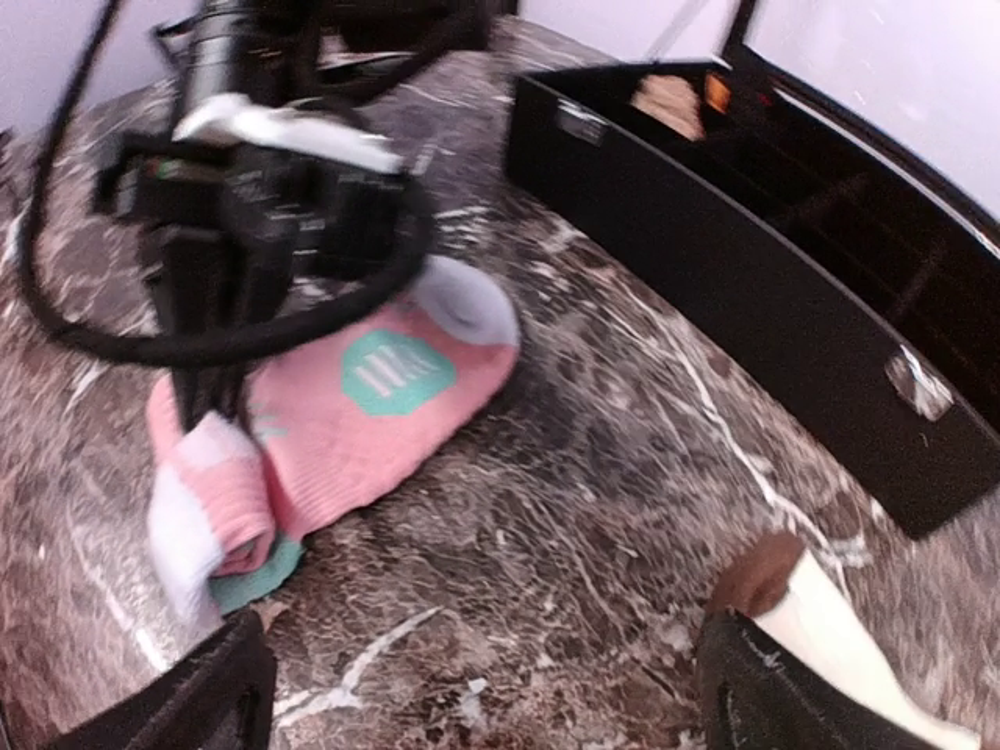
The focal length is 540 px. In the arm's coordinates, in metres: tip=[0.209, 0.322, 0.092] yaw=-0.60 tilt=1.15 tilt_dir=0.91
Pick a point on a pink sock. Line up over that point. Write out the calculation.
Pink sock: at (352, 422)
Going straight down, the gripper lands at: (458, 692)
Gap right in the image ≈ -0.046 m
Gap up in the image ≈ 0.099 m
Image right, in the arm's axes = (cos(yaw), sin(yaw)) = (cos(-0.60), sin(-0.60)) = (0.825, -0.565)
Image up, in the arm's axes = (-sin(yaw), cos(yaw)) = (0.565, 0.825)
Move = gap right × image right + gap up × image up = -0.046 × (0.825, -0.565) + 0.099 × (0.565, 0.825) = (0.018, 0.108) m
New position = tip + move = (0.209, 0.322) + (0.018, 0.108) = (0.227, 0.430) m
Length of the move = √(0.018² + 0.108²) = 0.109 m
Lined up to begin with (within 0.02 m)? 0.109 ≥ 0.02, so no
